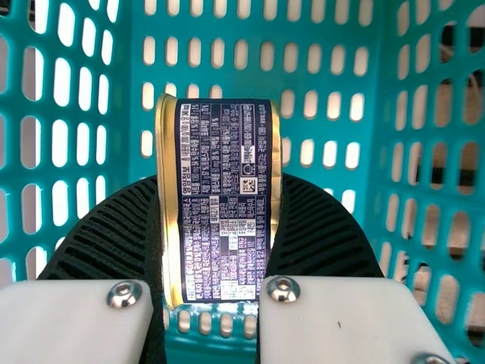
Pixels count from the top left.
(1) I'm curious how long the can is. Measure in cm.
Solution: 8.2 centimetres
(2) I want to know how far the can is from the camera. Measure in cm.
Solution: 11.4 centimetres
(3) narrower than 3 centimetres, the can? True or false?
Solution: false
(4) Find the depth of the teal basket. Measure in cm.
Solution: 22.6 centimetres
